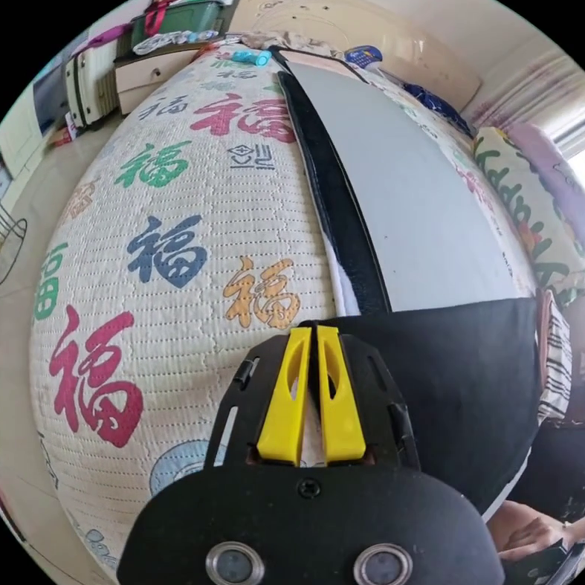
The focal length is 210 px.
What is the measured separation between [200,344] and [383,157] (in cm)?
49.8

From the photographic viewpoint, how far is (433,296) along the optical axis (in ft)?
0.888

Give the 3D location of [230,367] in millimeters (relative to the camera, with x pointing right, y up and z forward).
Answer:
(-61, -70, 187)

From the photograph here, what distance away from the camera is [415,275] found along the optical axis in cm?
27.5

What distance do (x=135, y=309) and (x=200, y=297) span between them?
7.5cm

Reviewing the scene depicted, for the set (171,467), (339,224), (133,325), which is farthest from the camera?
(339,224)

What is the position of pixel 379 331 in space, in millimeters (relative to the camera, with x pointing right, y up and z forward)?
(99, -43, 221)

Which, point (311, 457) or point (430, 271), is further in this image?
point (430, 271)

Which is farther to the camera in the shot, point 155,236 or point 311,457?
point 155,236

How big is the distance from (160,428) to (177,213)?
0.802ft

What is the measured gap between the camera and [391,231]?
0.295 meters

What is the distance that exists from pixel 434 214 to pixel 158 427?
0.555 metres

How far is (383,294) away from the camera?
24.8 cm

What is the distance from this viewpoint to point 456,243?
34.4 cm

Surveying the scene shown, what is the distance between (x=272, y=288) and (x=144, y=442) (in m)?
0.210

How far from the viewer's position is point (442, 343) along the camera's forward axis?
0.767 ft

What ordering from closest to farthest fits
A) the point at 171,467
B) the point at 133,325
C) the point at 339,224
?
1. the point at 171,467
2. the point at 133,325
3. the point at 339,224

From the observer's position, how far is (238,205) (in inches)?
10.12

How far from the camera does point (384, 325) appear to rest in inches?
8.86

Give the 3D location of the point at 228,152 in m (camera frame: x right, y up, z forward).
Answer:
(-0.109, 0.234, 0.300)

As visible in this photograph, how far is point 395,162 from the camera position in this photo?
1.302 feet

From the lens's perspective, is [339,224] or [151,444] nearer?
[151,444]

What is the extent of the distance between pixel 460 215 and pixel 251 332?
55.5 cm
